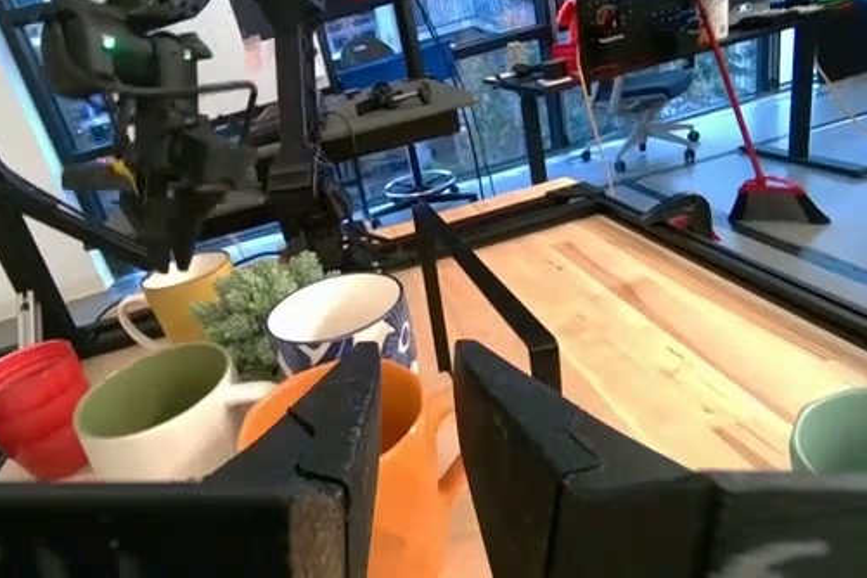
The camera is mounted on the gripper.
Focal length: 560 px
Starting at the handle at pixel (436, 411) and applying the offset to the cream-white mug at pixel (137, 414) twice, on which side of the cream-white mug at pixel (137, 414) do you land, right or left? left
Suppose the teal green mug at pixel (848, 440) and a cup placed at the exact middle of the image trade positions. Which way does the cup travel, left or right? right
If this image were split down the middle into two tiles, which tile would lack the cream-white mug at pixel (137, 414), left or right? right
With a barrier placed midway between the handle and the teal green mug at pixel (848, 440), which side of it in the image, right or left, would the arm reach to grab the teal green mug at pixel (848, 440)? right
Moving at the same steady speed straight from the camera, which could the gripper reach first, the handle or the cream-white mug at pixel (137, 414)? the handle
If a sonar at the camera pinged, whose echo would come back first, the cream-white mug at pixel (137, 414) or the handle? the handle
